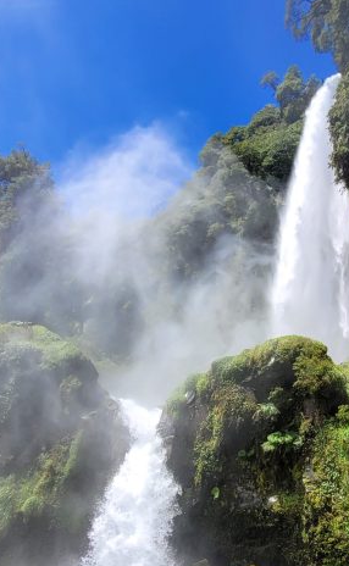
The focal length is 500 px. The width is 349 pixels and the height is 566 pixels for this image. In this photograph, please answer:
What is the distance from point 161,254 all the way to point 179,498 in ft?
82.5

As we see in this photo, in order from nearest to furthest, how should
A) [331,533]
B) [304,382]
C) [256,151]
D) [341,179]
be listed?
1. [331,533]
2. [304,382]
3. [341,179]
4. [256,151]

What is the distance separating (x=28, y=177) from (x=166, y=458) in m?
33.1

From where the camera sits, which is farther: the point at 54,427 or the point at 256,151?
the point at 256,151

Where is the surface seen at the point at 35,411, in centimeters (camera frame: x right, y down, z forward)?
(-521, 485, 1873)

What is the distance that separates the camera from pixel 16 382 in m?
19.3

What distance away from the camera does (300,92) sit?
43.0 meters

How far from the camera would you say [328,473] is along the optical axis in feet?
37.4

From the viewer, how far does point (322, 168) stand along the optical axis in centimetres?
2932

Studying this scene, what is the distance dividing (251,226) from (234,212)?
81.1 inches

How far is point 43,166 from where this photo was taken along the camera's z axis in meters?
44.3

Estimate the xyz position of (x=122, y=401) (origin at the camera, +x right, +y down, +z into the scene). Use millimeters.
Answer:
(-2250, 5169, 21474)

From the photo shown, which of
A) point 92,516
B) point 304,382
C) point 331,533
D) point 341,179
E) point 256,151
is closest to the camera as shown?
point 331,533

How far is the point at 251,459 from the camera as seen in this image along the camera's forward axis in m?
12.7

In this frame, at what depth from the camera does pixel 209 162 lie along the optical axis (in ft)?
138

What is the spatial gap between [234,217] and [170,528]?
1034 inches

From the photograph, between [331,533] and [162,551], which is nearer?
[331,533]

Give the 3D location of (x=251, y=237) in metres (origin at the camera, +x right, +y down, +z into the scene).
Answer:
(5.48, -3.19, 35.57)

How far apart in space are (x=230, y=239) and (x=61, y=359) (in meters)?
19.7

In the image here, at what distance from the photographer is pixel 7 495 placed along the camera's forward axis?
1669 centimetres

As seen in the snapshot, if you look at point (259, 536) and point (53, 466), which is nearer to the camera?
point (259, 536)

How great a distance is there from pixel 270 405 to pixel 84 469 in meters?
7.60

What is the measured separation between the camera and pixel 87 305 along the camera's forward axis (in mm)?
36499
